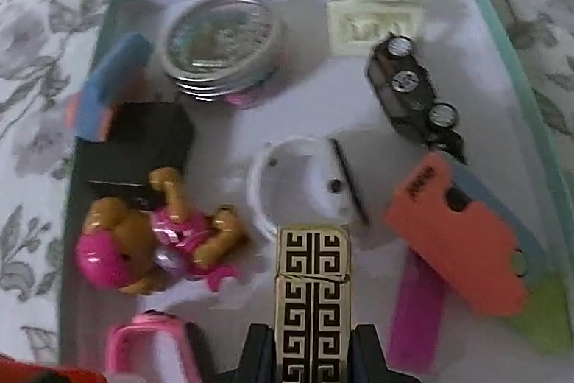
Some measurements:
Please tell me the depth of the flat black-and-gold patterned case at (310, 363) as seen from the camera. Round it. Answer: The flat black-and-gold patterned case at (310, 363) sits about 11 cm away.
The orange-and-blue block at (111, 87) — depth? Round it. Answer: The camera is 20 cm from the orange-and-blue block at (111, 87).
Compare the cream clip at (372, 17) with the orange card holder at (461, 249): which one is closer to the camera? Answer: I'd say the orange card holder.
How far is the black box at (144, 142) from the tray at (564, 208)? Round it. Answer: About 20 cm.
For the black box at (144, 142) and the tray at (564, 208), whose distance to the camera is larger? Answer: The black box is the more distant one.
